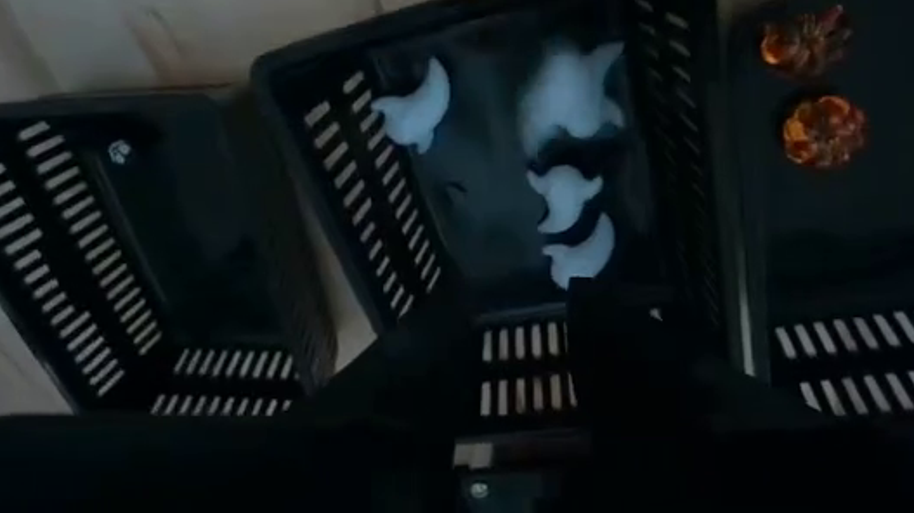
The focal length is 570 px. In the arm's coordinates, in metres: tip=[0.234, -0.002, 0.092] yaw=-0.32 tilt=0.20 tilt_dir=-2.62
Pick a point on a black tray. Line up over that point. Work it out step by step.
Black tray: pixel (873, 234)
Spot straight below the gripper: (529, 141)
Error right in the picture ≈ 0.121 m
Error up in the picture ≈ -0.035 m
Picture right, in the arm's axes = (cos(yaw), sin(yaw)) = (cos(-0.32), sin(-0.32)) = (0.949, -0.315)
Picture up, in the arm's axes = (-sin(yaw), cos(yaw)) = (0.315, 0.949)
Move = error right × picture right + error up × picture up = 0.121 × (0.949, -0.315) + (-0.035) × (0.315, 0.949) = (0.104, -0.071) m
Target = tip + move = (0.234, -0.002) + (0.104, -0.071) = (0.338, -0.073) m
Distance to move = √(0.104² + (-0.071)²) = 0.126 m
Lined up before moving (within 0.02 m)? 0.126 ≥ 0.02, so no
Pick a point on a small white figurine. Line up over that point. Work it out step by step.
Small white figurine: pixel (413, 113)
Spot straight below the gripper: (529, 141)
Error right in the picture ≈ -0.037 m
Error up in the picture ≈ 0.006 m
Picture right, in the arm's axes = (cos(yaw), sin(yaw)) = (cos(-0.32), sin(-0.32)) = (0.949, -0.315)
Picture up, in the arm's axes = (-sin(yaw), cos(yaw)) = (0.315, 0.949)
Move = error right × picture right + error up × picture up = -0.037 × (0.949, -0.315) + 0.006 × (0.315, 0.949) = (-0.033, 0.017) m
Target = tip + move = (0.234, -0.002) + (-0.033, 0.017) = (0.201, 0.015) m
Distance to move = √((-0.033)² + 0.017²) = 0.037 m
Lined up before moving (within 0.02 m)? 0.037 ≥ 0.02, so no
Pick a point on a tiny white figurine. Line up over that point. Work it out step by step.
Tiny white figurine: pixel (580, 260)
Spot straight below the gripper: (529, 141)
Error right in the picture ≈ 0.020 m
Error up in the picture ≈ -0.045 m
Picture right, in the arm's axes = (cos(yaw), sin(yaw)) = (cos(-0.32), sin(-0.32)) = (0.949, -0.315)
Picture up, in the arm's axes = (-sin(yaw), cos(yaw)) = (0.315, 0.949)
Move = error right × picture right + error up × picture up = 0.020 × (0.949, -0.315) + (-0.045) × (0.315, 0.949) = (0.005, -0.049) m
Target = tip + move = (0.234, -0.002) + (0.005, -0.049) = (0.239, -0.051) m
Distance to move = √(0.005² + (-0.049)²) = 0.049 m
Lined up before moving (within 0.02 m)? 0.049 ≥ 0.02, so no
